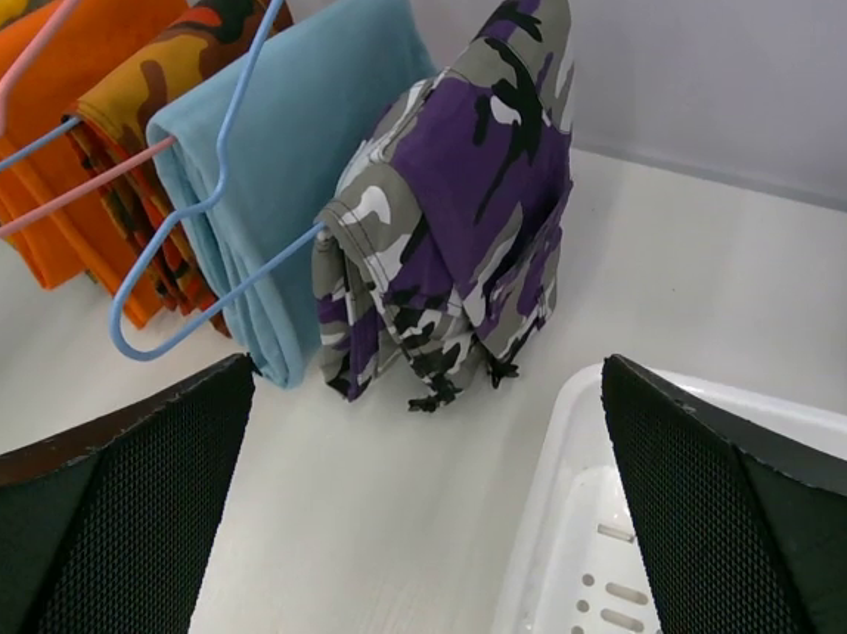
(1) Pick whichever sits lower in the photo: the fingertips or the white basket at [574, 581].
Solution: In the photo, the white basket at [574, 581] appears lower than the fingertips.
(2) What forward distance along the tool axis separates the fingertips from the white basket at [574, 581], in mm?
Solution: Roughly 27mm ahead of the tips.
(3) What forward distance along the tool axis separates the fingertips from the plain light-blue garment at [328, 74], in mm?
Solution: Roughly 297mm ahead of the tips.
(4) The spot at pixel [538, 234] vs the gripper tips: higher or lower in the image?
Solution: In the image, the spot at pixel [538, 234] appears higher than the gripper tips.
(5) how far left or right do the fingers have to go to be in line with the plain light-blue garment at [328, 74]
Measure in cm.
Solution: Probably 7.3cm left.
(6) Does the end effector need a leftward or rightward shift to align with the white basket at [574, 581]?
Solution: Confirmed: right.
